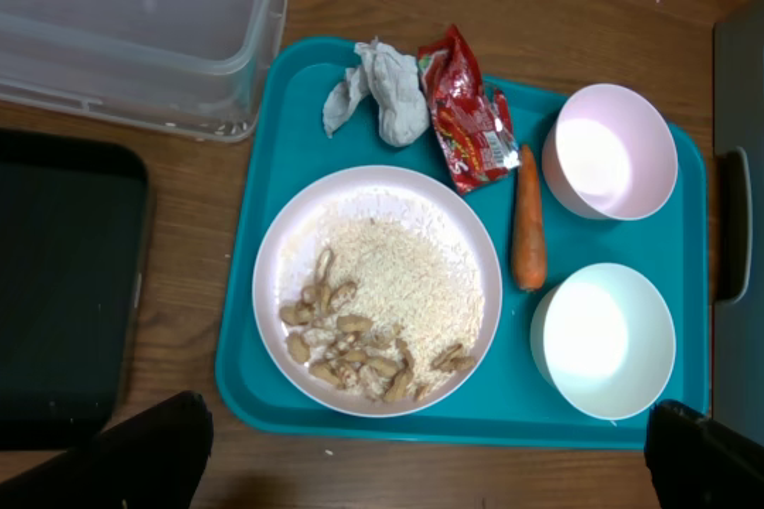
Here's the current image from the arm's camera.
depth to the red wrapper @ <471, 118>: 38.6 centimetres.
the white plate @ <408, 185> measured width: 18.4 centimetres.
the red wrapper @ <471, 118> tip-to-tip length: 12.0 centimetres.
